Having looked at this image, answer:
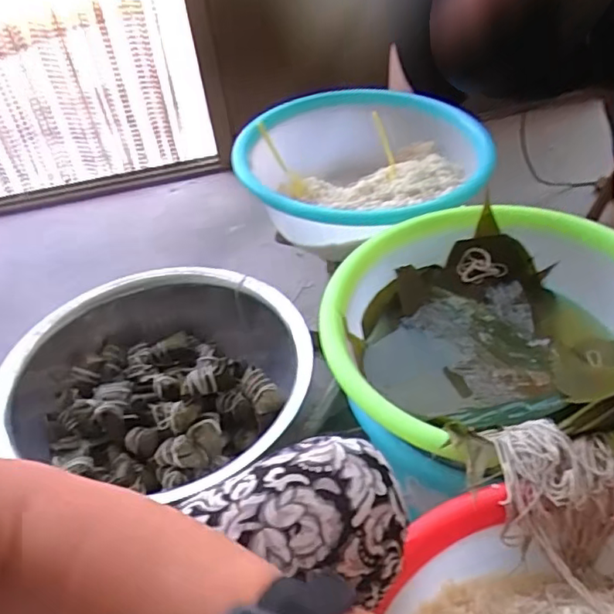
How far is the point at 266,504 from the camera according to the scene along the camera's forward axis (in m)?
0.32

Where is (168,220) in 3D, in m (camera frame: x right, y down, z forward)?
(-0.331, -0.206, 1.426)

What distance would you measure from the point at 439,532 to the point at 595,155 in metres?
1.26

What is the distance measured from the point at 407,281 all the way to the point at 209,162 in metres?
0.93

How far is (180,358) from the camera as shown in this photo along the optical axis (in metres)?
1.02

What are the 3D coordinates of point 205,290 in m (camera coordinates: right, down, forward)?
(-0.177, -0.028, 1.033)

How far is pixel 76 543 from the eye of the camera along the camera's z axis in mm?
255

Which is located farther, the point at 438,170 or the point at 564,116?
the point at 564,116

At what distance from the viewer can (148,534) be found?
25.9cm

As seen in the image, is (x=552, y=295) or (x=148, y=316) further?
(x=148, y=316)

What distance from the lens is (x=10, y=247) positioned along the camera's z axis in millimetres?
1407

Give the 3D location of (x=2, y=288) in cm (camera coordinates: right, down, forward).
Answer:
(-69.2, -4.1, 136.3)

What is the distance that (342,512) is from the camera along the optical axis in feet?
1.02

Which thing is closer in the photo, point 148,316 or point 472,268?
point 472,268

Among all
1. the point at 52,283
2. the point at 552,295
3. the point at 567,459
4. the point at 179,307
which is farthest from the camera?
the point at 52,283

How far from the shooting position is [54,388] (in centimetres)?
95.8

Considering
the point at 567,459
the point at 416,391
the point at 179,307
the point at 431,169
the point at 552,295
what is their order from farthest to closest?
1. the point at 179,307
2. the point at 431,169
3. the point at 552,295
4. the point at 416,391
5. the point at 567,459

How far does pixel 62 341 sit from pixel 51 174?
0.66 meters

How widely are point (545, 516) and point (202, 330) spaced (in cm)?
79.2

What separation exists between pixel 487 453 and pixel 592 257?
35.7 centimetres

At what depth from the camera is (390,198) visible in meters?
0.85

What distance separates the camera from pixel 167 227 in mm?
1386

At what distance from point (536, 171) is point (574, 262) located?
2.626 feet
